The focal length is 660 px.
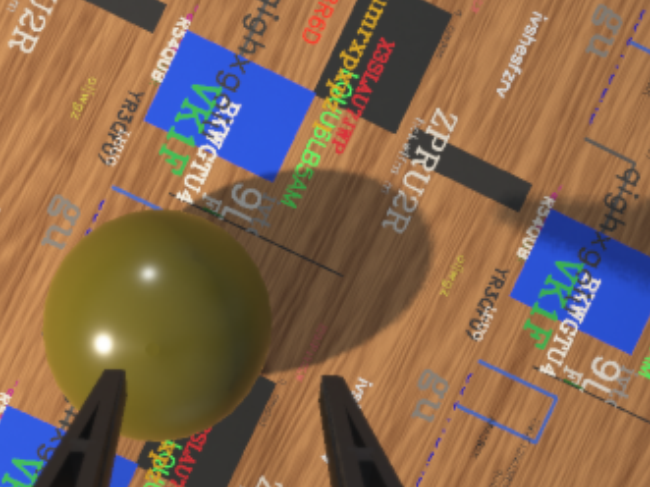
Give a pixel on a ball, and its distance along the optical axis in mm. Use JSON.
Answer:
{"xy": [160, 321], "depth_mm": 170}

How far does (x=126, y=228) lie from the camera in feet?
0.602

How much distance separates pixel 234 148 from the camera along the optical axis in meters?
0.238

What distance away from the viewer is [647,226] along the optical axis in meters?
0.273

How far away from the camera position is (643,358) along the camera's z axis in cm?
27.8

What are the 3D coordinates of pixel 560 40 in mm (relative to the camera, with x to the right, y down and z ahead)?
(86, -77, 260)

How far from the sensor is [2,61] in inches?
8.60

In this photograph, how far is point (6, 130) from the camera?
221 millimetres

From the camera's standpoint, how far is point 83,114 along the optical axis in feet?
0.742

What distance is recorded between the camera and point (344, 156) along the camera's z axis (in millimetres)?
247
